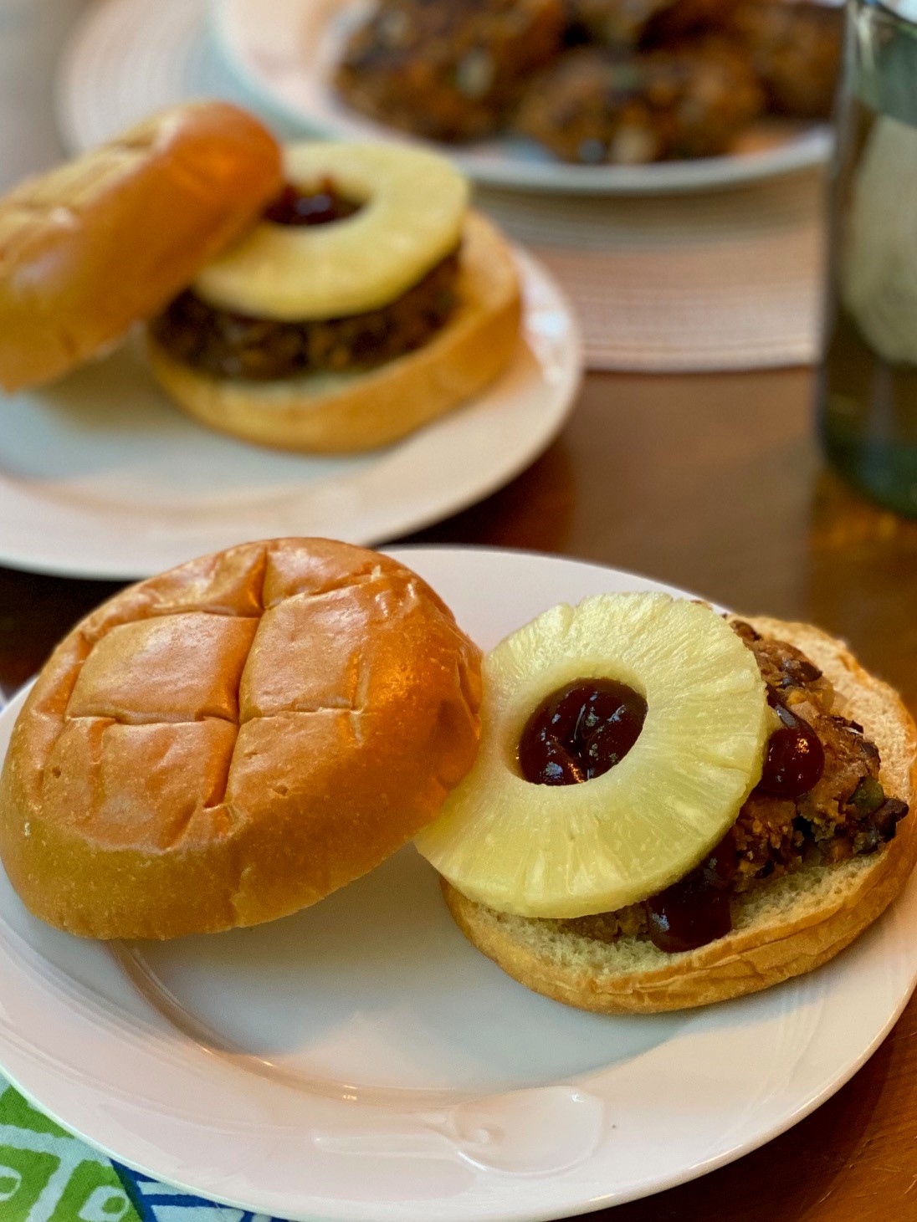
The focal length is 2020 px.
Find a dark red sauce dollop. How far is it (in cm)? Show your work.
Position in the image: (581, 732)
Endpoints: (519, 769), (640, 694)
Size in the image = sqrt((640 - 519)**2 + (769 - 694)**2) = 142 px
True size ~ 3.0 cm
Depth = focal length * true size / size in the image = 2020 * 3.0 / 142 = 42.7 cm
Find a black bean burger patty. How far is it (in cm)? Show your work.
Position in the image: (304, 339)
Endpoints: (166, 349), (451, 312)
Size in the image = sqrt((451 - 166)**2 + (349 - 312)**2) = 287 px
True size ~ 8.7 cm
Depth = focal length * true size / size in the image = 2020 * 8.7 / 287 = 61.2 cm
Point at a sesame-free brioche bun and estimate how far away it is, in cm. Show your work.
Position in the image: (371, 389)
Endpoints: (211, 426), (519, 315)
Size in the image = sqrt((519 - 211)**2 + (426 - 315)**2) = 327 px
True size ~ 9.9 cm
Depth = focal length * true size / size in the image = 2020 * 9.9 / 327 = 61.2 cm
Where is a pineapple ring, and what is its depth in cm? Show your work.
Position in the image: (628, 797)
Endpoints: (477, 900), (729, 628)
Size in the image = sqrt((729 - 477)**2 + (900 - 628)**2) = 371 px
True size ~ 7.5 cm
Depth = focal length * true size / size in the image = 2020 * 7.5 / 371 = 40.8 cm
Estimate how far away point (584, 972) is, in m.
0.41
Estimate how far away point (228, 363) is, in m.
0.61
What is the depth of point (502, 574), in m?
0.50
